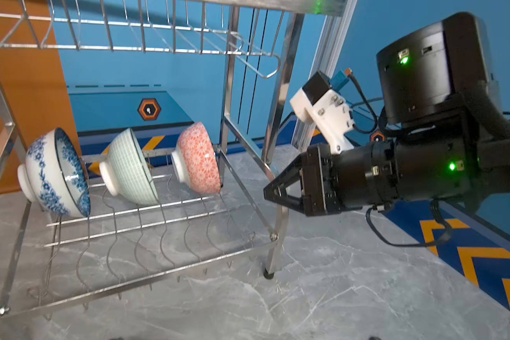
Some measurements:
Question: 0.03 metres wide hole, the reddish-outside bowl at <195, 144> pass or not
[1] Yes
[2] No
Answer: [2] No

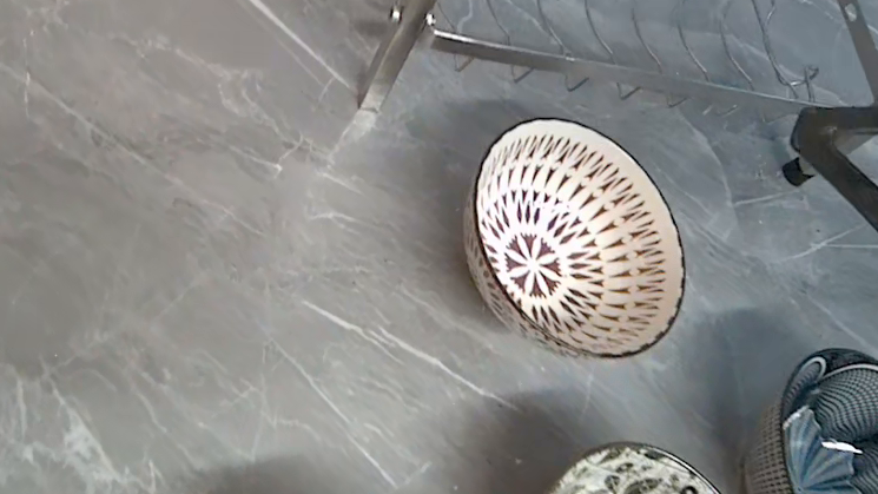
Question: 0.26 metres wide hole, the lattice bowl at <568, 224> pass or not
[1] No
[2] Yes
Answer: [2] Yes

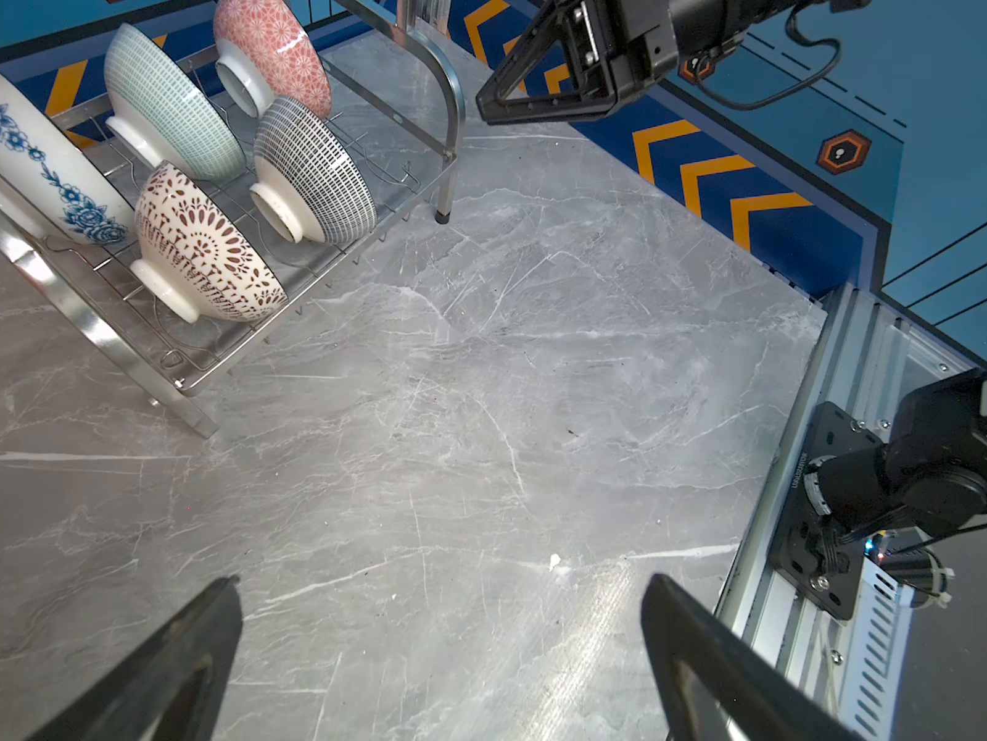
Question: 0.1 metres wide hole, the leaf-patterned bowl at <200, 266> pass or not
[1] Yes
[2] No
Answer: [1] Yes

